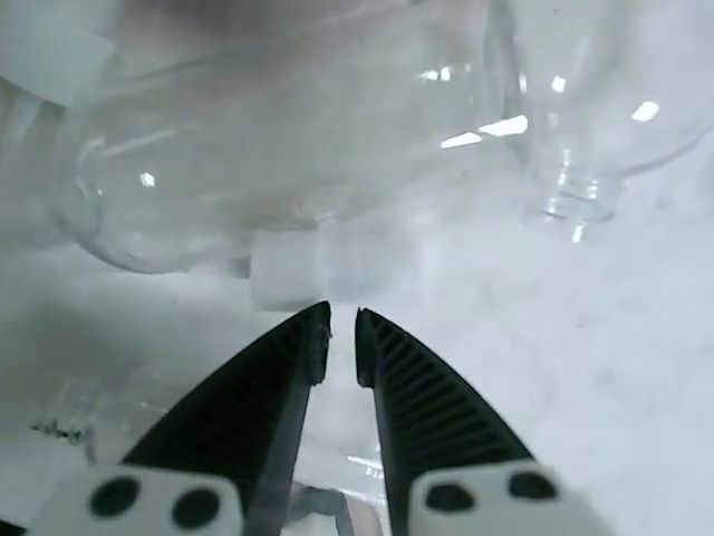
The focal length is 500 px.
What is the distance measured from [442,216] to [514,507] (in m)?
0.083

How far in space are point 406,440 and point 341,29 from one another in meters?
0.098

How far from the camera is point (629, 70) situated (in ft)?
0.416

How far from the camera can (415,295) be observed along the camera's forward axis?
0.497 feet

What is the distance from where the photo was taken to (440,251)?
0.144 meters

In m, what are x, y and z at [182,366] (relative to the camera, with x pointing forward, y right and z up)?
(0.163, -0.059, -0.032)

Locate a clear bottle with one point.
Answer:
(279, 156)

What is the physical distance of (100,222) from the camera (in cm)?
14.1

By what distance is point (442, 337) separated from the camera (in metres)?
0.157

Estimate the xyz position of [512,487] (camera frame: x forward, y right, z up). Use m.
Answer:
(0.078, 0.023, -0.034)

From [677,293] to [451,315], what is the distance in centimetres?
6.6

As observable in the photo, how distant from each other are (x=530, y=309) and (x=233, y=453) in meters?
0.097

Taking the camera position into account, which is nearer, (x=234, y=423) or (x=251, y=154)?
(x=234, y=423)

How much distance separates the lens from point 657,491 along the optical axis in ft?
0.582

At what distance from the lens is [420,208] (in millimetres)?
142

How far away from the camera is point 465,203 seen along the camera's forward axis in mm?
141
